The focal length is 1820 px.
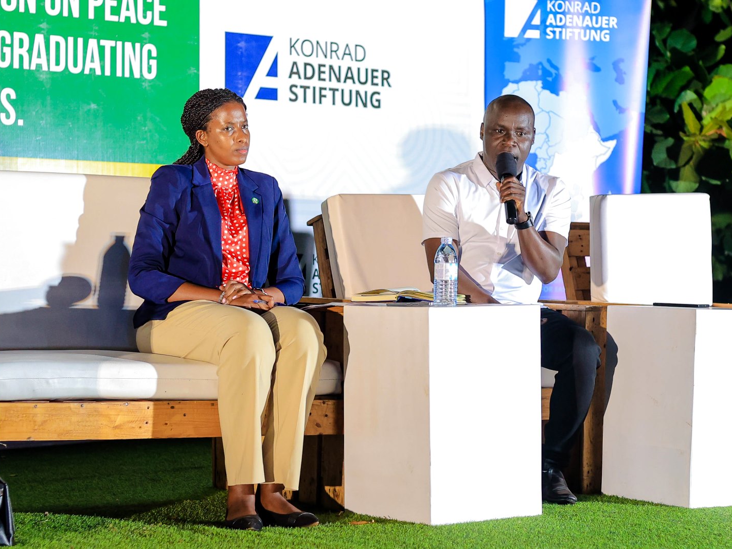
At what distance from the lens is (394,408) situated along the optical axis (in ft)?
15.8

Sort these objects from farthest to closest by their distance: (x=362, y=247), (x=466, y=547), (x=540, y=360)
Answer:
(x=362, y=247) → (x=540, y=360) → (x=466, y=547)

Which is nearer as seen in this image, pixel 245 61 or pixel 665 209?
pixel 665 209

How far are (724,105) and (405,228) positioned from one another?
11.1ft

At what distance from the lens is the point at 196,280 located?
5.38 m

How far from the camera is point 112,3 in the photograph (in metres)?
7.33

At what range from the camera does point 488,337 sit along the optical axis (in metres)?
4.81

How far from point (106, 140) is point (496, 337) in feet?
9.63

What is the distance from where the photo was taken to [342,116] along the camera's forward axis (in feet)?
26.3

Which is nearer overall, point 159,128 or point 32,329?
point 32,329

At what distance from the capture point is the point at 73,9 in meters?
7.20

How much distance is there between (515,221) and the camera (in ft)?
18.1

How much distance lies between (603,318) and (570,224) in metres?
1.39

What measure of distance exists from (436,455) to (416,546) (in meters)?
0.35

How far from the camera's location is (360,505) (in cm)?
502

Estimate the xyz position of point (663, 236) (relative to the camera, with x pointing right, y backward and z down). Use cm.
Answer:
(101, -617, -13)

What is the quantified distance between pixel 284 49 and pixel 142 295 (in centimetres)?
285

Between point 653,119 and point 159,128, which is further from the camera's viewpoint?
point 653,119

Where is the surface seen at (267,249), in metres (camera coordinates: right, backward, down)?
(-0.30, -5.59, -0.08)

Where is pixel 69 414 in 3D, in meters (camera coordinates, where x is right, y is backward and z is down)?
(-0.75, -4.62, 0.35)

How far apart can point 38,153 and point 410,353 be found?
9.39 ft

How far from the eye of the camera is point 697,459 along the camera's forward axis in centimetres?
518

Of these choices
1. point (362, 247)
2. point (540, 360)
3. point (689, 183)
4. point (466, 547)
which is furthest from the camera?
point (689, 183)
